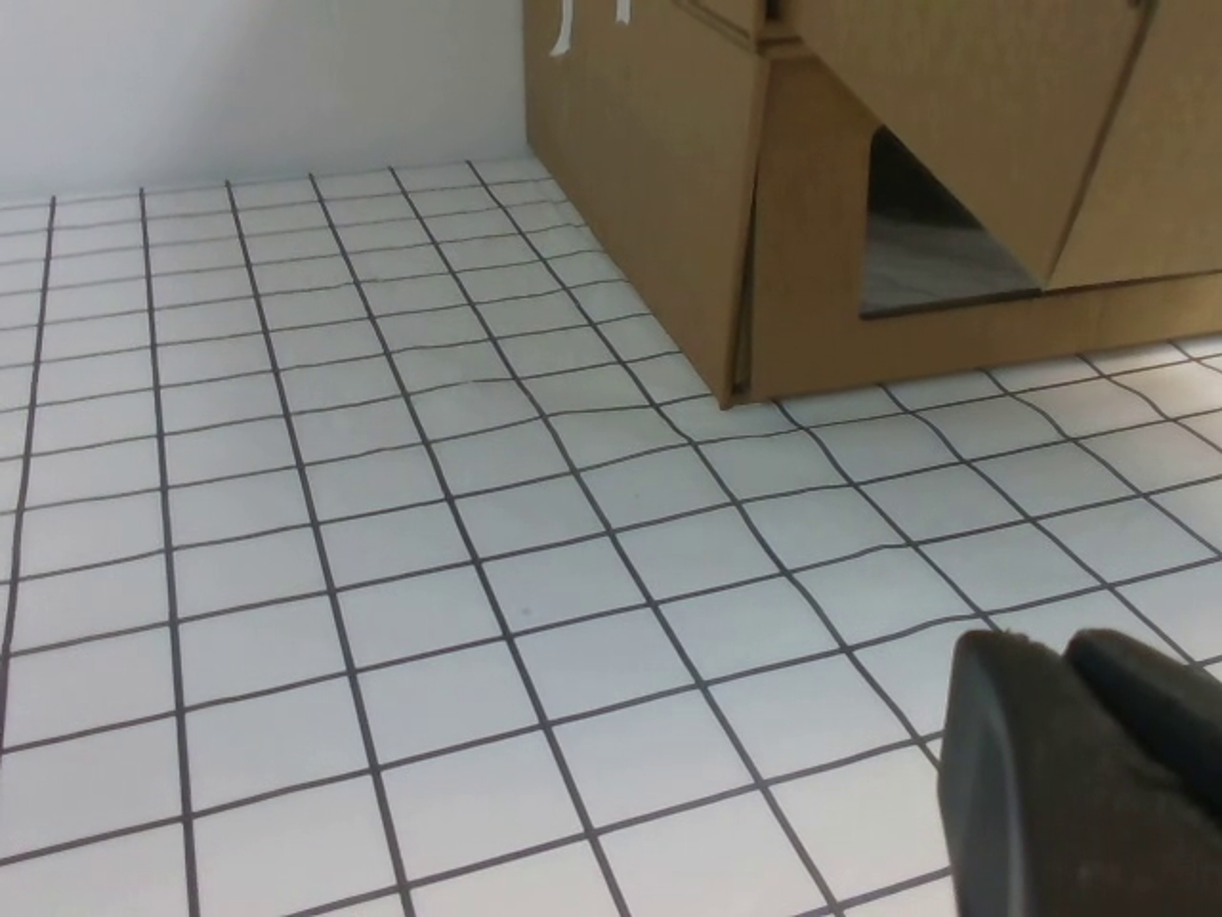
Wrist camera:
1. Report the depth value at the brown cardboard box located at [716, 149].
0.453m
